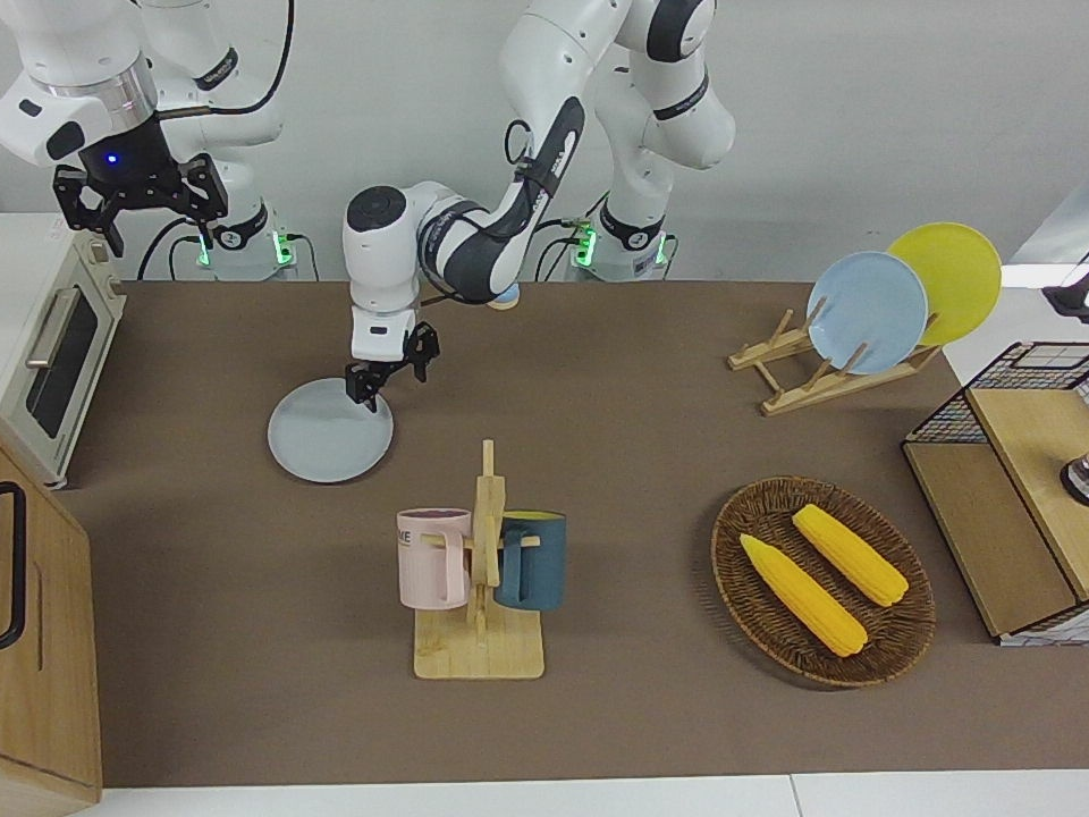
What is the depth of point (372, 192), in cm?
80.0
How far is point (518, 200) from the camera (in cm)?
80.1
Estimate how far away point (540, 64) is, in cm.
79.2
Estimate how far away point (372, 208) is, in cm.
78.8
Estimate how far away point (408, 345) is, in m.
0.947
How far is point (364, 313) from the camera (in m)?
0.878
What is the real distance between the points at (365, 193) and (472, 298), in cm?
17.5
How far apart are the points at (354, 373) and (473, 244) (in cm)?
26.5
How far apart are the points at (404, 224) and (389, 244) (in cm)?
2.9
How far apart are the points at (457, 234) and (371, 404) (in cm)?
31.4
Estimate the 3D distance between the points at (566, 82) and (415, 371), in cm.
45.9
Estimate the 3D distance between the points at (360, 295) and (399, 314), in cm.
5.5
